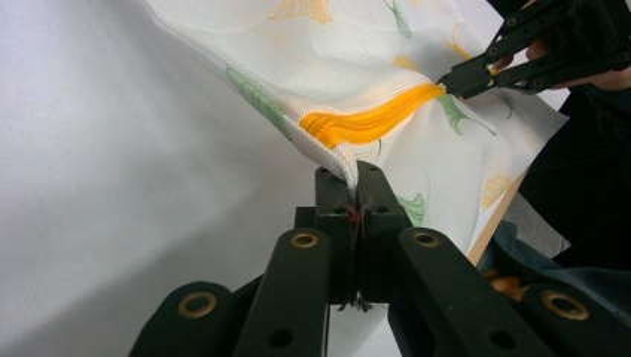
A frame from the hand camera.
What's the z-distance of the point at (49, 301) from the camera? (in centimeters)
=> 9.9
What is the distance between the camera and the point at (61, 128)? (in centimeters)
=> 12.1
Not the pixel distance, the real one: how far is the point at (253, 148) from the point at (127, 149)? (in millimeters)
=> 56
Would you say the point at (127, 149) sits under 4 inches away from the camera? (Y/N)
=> N
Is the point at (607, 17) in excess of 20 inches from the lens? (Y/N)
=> N
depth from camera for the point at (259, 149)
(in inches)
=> 6.5
